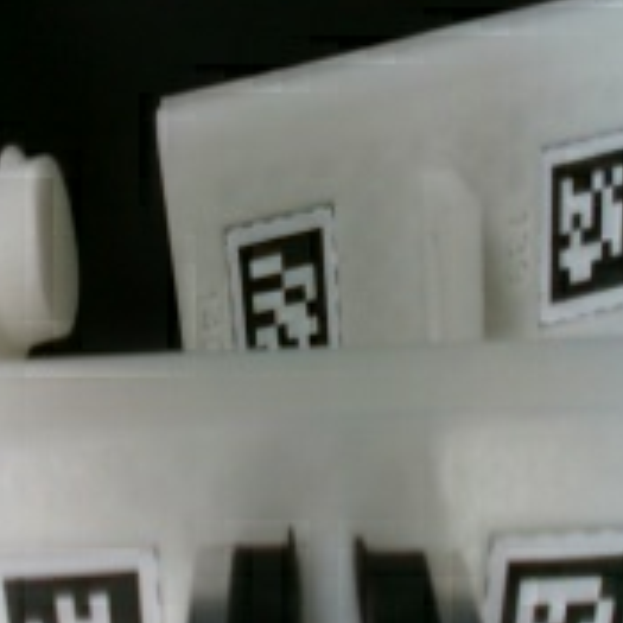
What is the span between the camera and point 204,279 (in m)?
0.130

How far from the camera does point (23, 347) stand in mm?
106

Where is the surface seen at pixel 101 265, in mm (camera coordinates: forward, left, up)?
(140, 53, 7)

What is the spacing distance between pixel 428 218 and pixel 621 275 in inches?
1.98

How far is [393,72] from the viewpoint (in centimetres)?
12.7

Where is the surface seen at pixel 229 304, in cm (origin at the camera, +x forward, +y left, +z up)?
(13.2, 1.9, 0.1)

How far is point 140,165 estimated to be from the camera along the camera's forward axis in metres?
0.136

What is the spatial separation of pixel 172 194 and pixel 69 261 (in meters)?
0.025

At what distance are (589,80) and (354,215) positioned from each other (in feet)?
0.182

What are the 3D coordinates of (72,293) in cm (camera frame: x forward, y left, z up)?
(11.4, 4.9, 0.2)

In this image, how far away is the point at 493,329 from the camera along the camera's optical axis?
14.0cm

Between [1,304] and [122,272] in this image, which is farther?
[122,272]

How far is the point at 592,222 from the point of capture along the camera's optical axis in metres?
0.137

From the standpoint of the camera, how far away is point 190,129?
124 millimetres

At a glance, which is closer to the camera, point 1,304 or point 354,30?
point 1,304

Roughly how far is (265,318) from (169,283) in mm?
27

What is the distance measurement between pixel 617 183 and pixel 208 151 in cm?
9.6

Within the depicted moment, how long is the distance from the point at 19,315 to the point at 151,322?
0.145 ft

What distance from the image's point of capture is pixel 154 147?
0.135 meters

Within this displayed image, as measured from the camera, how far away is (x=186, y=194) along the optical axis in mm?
126

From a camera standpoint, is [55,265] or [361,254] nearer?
[55,265]
